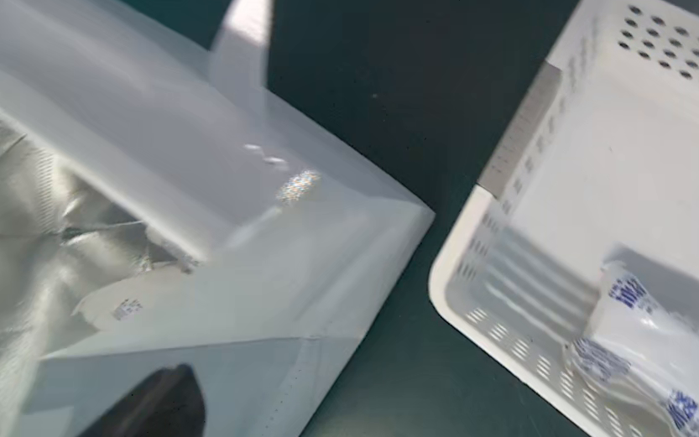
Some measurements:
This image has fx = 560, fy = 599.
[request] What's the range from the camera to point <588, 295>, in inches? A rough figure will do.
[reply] Around 15 in.
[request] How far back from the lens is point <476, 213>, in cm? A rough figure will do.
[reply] Somewhere near 32 cm.
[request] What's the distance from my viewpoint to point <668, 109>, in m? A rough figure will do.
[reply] Its depth is about 0.37 m.
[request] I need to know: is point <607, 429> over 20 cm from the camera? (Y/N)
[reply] Y
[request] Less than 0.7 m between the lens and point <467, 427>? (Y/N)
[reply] Y
